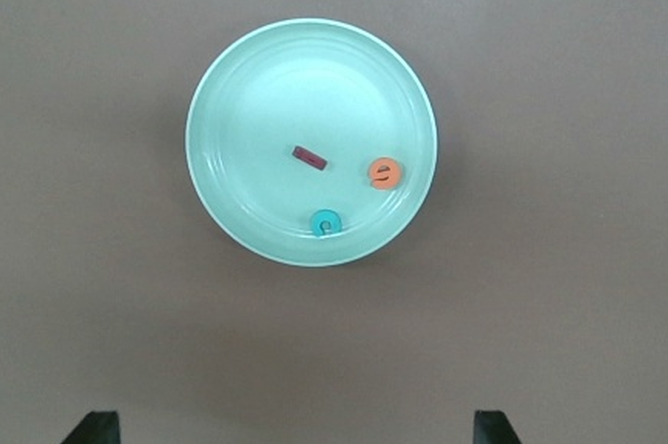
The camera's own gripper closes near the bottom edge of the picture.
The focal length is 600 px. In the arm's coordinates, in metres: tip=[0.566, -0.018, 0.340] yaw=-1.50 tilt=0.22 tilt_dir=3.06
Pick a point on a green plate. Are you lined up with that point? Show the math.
Green plate: pixel (317, 87)
Spot straight below the gripper: (337, 149)
Offset right in the image ≈ -0.015 m
Offset up in the image ≈ 0.051 m
Image right, in the arm's axes = (cos(yaw), sin(yaw)) = (cos(-1.50), sin(-1.50)) = (0.071, -0.997)
Image up, in the arm's axes = (-sin(yaw), cos(yaw)) = (0.997, 0.071)
Move = offset right × image right + offset up × image up = -0.015 × (0.071, -0.997) + 0.051 × (0.997, 0.071) = (0.050, 0.019) m
Target = tip + move = (0.566, -0.018) + (0.050, 0.019) = (0.616, 0.001) m
Length of the move = √(0.050² + 0.019²) = 0.053 m
Lined up (within 0.02 m)? 0.053 ≥ 0.02, so no
